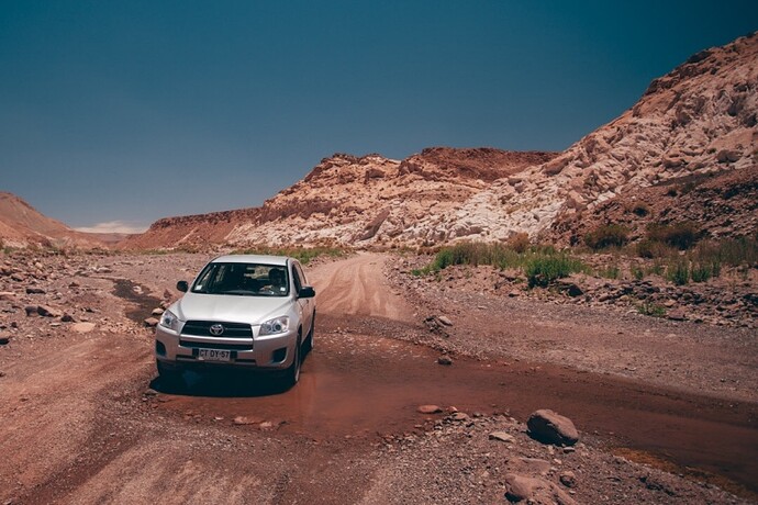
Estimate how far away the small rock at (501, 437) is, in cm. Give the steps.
Edge pixels: (488, 434), (515, 440)
Actual size ≈ 27.3 cm
Size in the image = √((515 - 488)² + (440 - 434)²) = 28 px
Focal length ≈ 490 px
Depth = focal length · actual size / size in the image = 490 · 27.3 / 28 = 477.8 cm
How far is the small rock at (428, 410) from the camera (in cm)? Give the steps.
Edge pixels: (417, 409), (442, 409)
Actual size ≈ 29.8 cm
Size in the image = 442 - 417 = 25 px
Depth = focal length · actual size / size in the image = 490 · 29.8 / 25 = 584.1 cm
